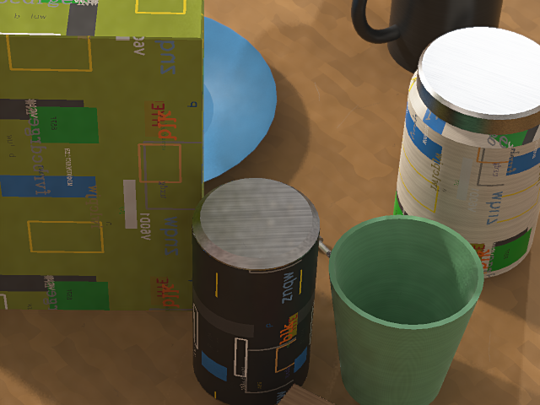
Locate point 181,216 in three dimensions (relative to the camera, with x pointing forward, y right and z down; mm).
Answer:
(841, -49, 8)

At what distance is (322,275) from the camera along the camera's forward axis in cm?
92.2

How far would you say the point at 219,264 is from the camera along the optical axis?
2.521 ft

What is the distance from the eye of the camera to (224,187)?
79.8cm

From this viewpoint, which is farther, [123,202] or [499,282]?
[499,282]

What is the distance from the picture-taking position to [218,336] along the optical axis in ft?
2.649

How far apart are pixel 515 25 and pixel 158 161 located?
0.390 metres

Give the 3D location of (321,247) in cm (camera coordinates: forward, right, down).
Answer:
(93.2, 3.1, 2.8)

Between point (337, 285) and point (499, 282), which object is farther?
point (499, 282)

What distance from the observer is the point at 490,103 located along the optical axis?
2.745 feet

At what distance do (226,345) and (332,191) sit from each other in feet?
0.637

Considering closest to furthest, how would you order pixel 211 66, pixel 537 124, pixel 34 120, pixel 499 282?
pixel 34 120 → pixel 537 124 → pixel 499 282 → pixel 211 66

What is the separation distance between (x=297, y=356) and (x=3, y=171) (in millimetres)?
187

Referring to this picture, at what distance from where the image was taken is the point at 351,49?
107.7 centimetres

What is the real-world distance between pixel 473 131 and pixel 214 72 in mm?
257

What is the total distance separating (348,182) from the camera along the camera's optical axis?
98.0 cm

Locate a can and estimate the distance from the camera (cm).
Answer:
(253,290), 77.4 cm

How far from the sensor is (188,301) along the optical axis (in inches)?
35.07
